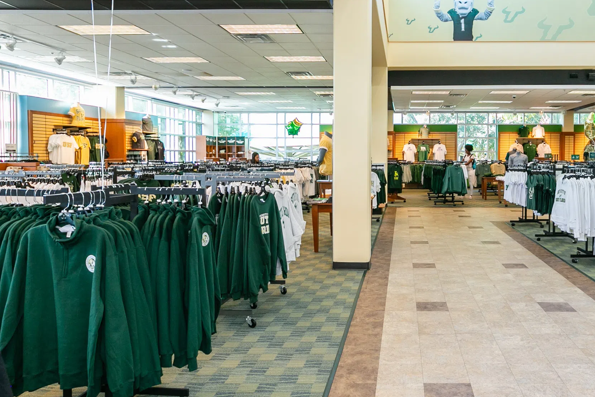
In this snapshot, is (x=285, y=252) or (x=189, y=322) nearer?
(x=189, y=322)

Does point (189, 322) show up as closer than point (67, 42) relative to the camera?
Yes

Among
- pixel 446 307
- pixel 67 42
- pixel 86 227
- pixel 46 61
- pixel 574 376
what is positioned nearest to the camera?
pixel 86 227

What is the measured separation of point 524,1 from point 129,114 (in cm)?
1625

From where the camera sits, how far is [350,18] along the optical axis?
6.22m

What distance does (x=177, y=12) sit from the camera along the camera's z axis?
25.2 feet

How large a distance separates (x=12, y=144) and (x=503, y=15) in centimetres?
1101

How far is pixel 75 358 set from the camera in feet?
8.81

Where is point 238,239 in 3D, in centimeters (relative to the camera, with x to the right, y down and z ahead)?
(-46, 33, 444)

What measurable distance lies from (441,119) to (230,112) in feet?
40.1

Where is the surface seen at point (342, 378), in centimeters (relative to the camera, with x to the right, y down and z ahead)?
(33, 118, 345)

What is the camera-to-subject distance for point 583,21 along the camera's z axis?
1053 centimetres

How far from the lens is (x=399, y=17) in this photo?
11436 millimetres

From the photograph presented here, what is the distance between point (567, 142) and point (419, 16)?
49.1ft

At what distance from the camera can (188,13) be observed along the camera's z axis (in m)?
7.70

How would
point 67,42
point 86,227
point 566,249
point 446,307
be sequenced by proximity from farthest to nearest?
point 67,42
point 566,249
point 446,307
point 86,227

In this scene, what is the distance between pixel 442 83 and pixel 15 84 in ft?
38.6

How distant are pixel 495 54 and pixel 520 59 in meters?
0.61

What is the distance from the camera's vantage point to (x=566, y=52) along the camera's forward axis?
35.1 ft

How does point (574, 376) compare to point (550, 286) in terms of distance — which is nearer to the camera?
point (574, 376)

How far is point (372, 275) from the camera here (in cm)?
624

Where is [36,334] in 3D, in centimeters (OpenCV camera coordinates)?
(-121, 62, 272)

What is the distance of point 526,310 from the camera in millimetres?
4605
